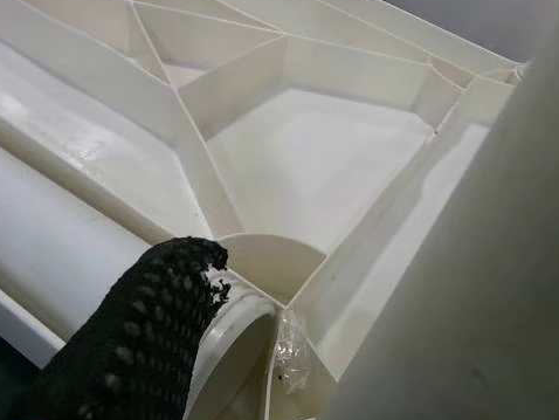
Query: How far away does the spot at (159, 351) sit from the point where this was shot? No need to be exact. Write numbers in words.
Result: Seven centimetres
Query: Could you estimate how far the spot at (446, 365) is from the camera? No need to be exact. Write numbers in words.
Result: Seven centimetres
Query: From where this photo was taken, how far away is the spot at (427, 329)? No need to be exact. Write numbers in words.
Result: Seven centimetres
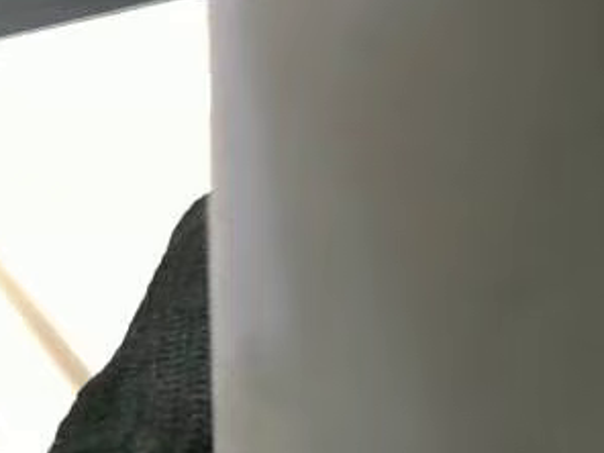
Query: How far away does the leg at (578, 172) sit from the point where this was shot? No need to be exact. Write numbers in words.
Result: Five centimetres
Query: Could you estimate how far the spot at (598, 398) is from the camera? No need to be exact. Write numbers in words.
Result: Five centimetres
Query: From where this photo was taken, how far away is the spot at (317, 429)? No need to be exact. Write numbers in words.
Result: Six centimetres
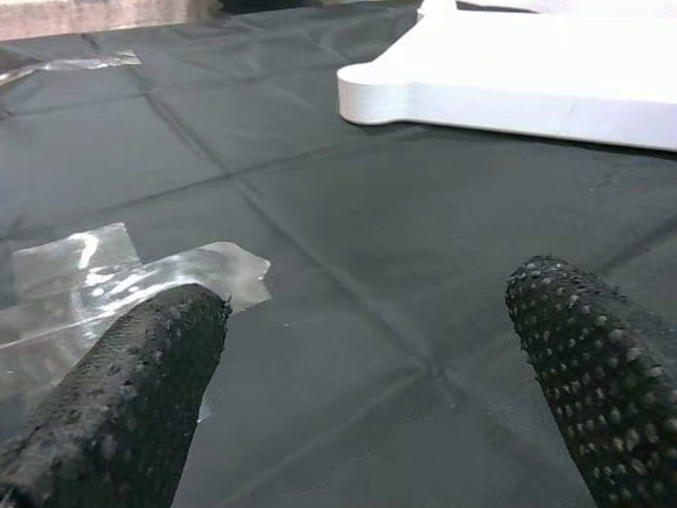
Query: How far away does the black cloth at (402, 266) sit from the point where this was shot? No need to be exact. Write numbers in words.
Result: Twenty-one centimetres
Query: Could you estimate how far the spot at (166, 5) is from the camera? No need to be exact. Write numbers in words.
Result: One hundred ten centimetres
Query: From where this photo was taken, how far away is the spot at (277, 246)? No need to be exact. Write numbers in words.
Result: Twenty-three centimetres
